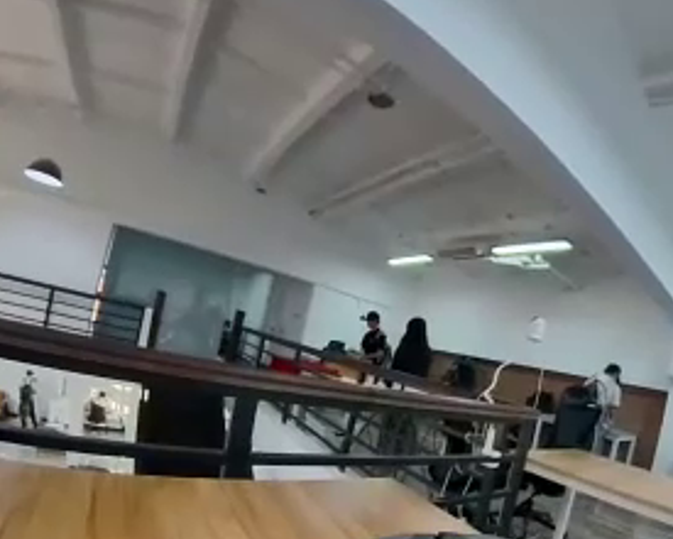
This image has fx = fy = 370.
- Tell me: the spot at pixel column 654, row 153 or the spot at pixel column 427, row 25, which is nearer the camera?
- The spot at pixel column 427, row 25.
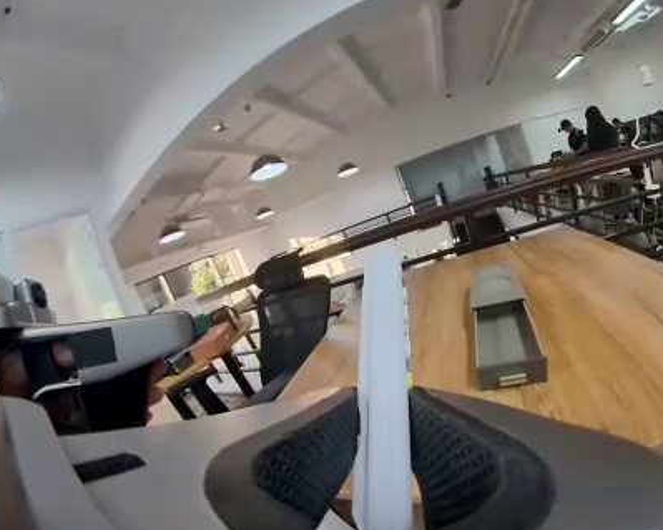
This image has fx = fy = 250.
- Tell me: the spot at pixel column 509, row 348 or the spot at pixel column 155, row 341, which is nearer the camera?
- The spot at pixel column 155, row 341.
